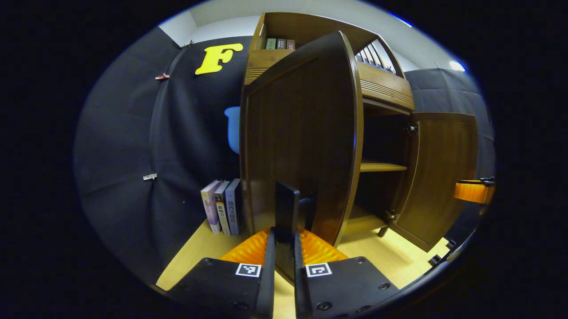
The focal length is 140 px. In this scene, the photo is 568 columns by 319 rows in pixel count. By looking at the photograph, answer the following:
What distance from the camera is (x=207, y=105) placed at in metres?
0.674

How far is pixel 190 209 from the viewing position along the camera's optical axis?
30.99 inches

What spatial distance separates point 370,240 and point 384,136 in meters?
0.532

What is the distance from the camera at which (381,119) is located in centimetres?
50.0

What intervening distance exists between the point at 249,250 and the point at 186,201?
95.1 cm

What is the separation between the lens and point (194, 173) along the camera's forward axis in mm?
748

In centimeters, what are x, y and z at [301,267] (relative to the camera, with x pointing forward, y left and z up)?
(6.3, -1.1, -7.3)

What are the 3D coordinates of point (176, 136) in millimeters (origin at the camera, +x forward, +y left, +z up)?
(668, 636, 176)

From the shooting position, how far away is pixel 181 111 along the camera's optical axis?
640 millimetres

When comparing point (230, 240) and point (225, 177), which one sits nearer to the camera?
point (230, 240)

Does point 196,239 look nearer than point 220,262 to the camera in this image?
No

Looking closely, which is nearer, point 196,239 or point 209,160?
point 196,239

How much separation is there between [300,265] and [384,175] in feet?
2.036

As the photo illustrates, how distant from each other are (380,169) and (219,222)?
0.679 metres

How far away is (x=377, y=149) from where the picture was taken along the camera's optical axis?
55.2 cm

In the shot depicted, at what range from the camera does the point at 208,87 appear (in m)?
0.648

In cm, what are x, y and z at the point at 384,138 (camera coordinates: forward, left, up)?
(49.5, -44.6, 11.8)

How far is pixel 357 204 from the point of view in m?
0.657

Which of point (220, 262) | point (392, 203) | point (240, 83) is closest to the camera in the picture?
point (220, 262)

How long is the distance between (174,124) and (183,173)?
350mm

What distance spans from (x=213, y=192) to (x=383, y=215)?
29.34 inches

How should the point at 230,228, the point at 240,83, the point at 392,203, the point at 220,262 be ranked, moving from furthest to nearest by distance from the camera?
the point at 240,83
the point at 230,228
the point at 392,203
the point at 220,262

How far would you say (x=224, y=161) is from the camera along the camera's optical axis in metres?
0.767
